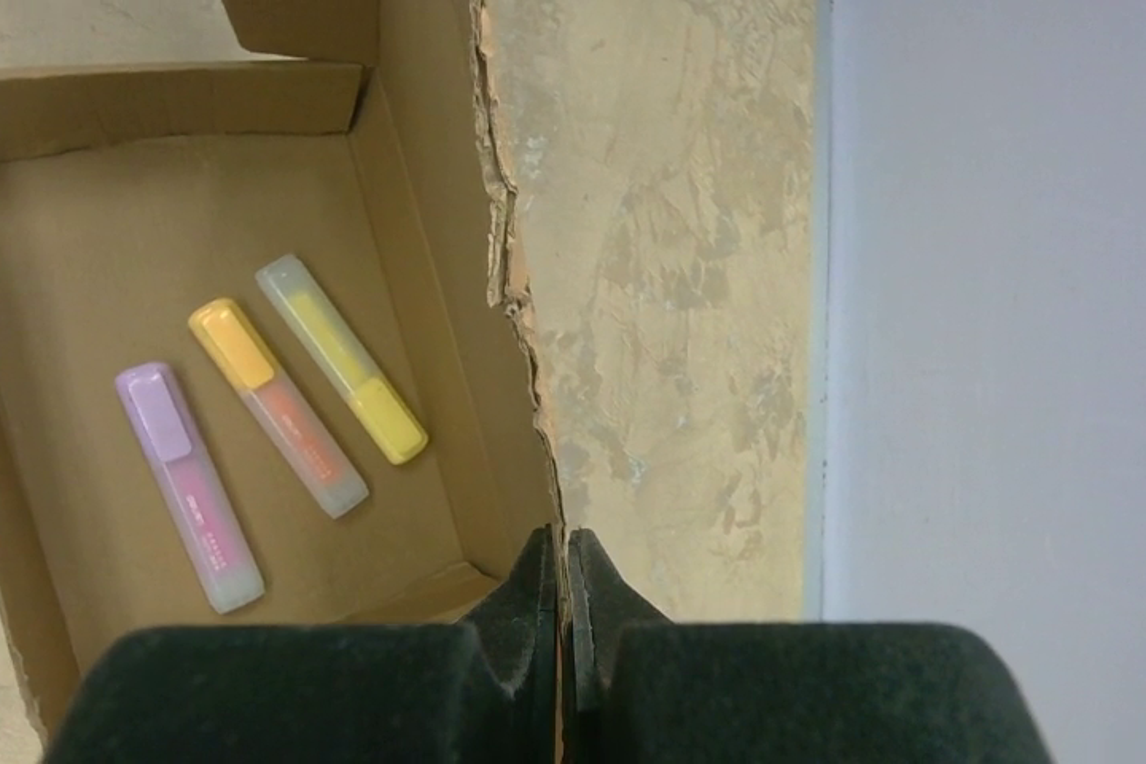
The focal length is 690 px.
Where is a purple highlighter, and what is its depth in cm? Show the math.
Pixel: (147, 382)
Opposite edges: (138, 366), (243, 605)
Apparent size = sqrt((243 - 138)^2 + (605 - 366)^2) = 261 px
Real size: about 11.7 cm
Depth = focal length * real size / apparent size = 690 * 11.7 / 261 = 30.9 cm
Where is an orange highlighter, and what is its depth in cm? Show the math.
Pixel: (222, 327)
Opposite edges: (205, 305), (353, 507)
Apparent size = sqrt((353 - 205)^2 + (507 - 305)^2) = 250 px
Real size: about 11.5 cm
Depth = focal length * real size / apparent size = 690 * 11.5 / 250 = 31.7 cm
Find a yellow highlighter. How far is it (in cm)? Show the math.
Pixel: (301, 303)
Opposite edges: (272, 262), (414, 456)
Apparent size = sqrt((414 - 272)^2 + (456 - 262)^2) = 240 px
Real size: about 11.6 cm
Depth = focal length * real size / apparent size = 690 * 11.6 / 240 = 33.4 cm
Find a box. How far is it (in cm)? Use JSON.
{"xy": [99, 190], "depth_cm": 30.8}
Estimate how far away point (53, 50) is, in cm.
31.5
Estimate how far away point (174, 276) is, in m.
0.318
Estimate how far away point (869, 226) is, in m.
0.517
